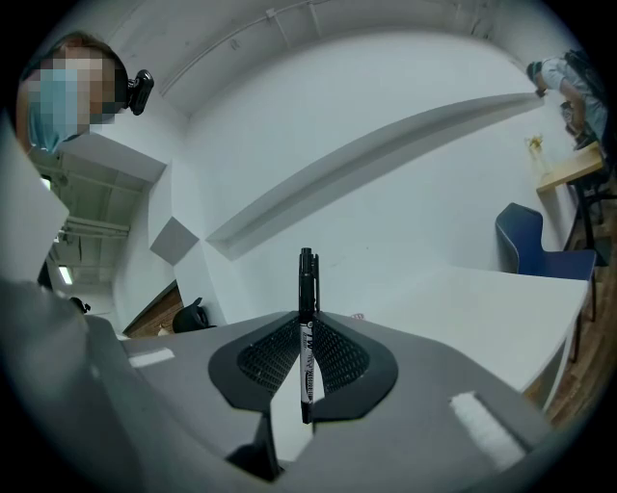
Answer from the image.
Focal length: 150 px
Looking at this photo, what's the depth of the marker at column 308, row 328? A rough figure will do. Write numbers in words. Ten centimetres.
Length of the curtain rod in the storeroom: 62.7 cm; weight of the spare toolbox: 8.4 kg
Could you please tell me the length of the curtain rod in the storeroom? 62.7 cm
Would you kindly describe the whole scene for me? This is a wide fisheye view of an indoor room with white walls, with a dark pen-like object held in a gripper in the foreground. A white table and a blue chair are on the right, and a person is leaning near a wooden surface in the upper right corner. Another person, wearing a light blue face mask and with their face pixelated, is in the upper left.
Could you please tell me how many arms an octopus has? Eight arms
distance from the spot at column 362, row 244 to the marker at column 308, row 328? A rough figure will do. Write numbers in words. Sixty-four centimetres.
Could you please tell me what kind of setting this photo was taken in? An indoor room with white walls
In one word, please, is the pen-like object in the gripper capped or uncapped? Capped
